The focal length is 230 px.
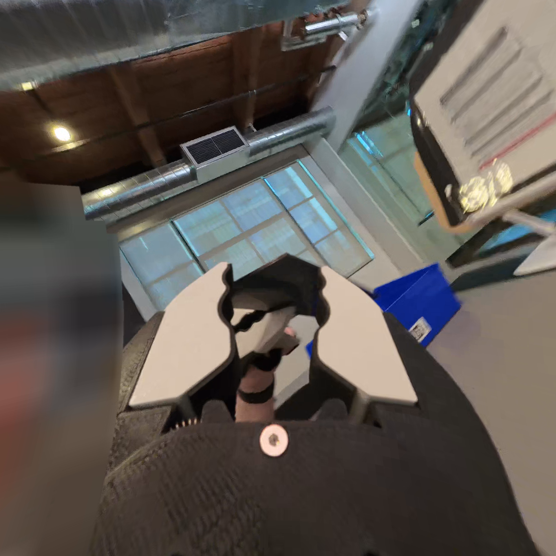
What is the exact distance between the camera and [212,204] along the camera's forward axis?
3.389m

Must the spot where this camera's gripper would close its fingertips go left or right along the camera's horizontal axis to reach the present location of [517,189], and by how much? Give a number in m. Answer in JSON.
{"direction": "right", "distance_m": 0.402}

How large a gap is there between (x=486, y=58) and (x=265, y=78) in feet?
11.229

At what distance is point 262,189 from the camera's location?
3.628 meters

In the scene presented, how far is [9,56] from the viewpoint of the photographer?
1.159m

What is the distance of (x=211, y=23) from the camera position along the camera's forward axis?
1.540 meters

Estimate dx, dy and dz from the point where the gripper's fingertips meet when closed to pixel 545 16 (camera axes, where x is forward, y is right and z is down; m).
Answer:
(0.177, 0.372, -0.355)

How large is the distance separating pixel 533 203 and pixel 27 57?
5954mm

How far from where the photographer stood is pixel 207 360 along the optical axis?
0.072m

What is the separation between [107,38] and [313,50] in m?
2.703

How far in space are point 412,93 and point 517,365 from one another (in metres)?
0.581

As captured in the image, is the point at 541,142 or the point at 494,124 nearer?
the point at 541,142

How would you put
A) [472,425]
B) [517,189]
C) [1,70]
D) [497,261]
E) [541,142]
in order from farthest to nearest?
1. [1,70]
2. [497,261]
3. [517,189]
4. [541,142]
5. [472,425]

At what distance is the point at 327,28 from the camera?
209.3 cm

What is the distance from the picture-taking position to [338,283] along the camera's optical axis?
4.27 inches

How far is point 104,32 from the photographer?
1.279 metres

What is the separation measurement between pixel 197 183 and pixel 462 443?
119.88 inches

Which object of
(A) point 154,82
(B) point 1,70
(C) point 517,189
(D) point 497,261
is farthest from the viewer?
(A) point 154,82

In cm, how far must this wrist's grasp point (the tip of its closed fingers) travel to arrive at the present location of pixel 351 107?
372.3

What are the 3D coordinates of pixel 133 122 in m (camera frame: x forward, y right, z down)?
(2.275, -1.411, -1.518)

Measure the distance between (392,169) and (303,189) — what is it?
1842mm

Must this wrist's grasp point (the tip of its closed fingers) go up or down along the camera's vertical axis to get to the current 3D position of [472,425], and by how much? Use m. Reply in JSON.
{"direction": "down", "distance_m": 0.042}

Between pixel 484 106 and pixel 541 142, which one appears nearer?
pixel 541 142

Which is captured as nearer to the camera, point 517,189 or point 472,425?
point 472,425

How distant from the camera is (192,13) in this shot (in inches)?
56.46

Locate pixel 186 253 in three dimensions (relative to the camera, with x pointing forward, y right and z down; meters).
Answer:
(3.133, -1.223, -0.325)

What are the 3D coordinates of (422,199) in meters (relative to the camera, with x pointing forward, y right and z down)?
(4.181, 2.598, -1.414)
